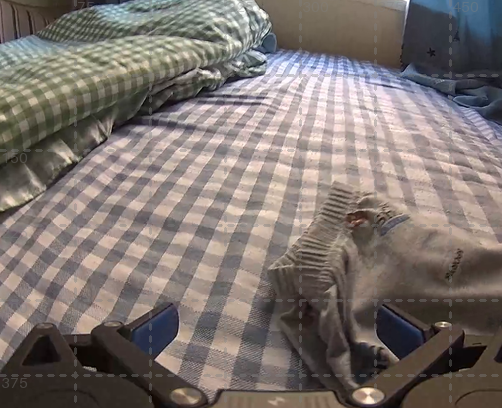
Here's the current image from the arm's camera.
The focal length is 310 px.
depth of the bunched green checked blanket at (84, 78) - 32.6 centimeters.
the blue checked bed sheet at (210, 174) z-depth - 31.4 centimeters.
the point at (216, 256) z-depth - 22.4 centimeters.
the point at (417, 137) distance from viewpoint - 43.7 centimeters.
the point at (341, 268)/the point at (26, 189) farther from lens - The point at (26, 189).
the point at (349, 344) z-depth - 14.6 centimeters.
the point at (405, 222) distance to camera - 19.7 centimeters.
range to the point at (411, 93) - 68.8 centimeters.
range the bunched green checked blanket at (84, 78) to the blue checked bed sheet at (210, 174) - 21.2 centimeters.
